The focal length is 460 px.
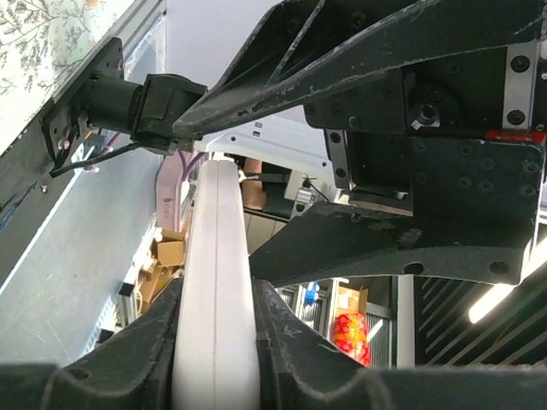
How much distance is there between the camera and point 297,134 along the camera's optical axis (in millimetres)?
540

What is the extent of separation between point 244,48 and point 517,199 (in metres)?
0.125

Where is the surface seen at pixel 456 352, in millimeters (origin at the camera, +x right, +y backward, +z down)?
(1507, -3855, 1225)

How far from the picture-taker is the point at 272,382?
8.1cm

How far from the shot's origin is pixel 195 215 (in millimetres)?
140

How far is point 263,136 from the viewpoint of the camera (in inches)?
20.86

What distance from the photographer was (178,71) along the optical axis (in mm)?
872

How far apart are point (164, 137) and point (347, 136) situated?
0.327 metres

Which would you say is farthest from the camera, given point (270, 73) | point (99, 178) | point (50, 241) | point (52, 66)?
point (99, 178)

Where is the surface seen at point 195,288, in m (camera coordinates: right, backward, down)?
(-0.018, -0.101, 0.019)

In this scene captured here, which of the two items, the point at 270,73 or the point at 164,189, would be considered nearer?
the point at 270,73

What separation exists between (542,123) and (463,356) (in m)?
4.039

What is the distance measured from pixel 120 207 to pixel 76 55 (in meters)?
0.328

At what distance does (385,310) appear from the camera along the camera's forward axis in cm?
469.7

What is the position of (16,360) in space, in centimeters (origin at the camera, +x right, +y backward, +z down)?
(-30.9, -50.9, 18.7)

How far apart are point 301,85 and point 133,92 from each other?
0.420 m

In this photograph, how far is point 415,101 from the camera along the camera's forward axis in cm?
20.3

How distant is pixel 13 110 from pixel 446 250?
0.393 meters

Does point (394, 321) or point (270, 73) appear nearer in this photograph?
point (270, 73)

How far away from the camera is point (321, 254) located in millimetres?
204

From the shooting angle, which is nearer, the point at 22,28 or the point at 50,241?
the point at 22,28

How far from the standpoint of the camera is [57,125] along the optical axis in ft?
1.578

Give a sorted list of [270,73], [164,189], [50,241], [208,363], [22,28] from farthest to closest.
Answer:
[164,189] > [50,241] > [22,28] > [270,73] > [208,363]
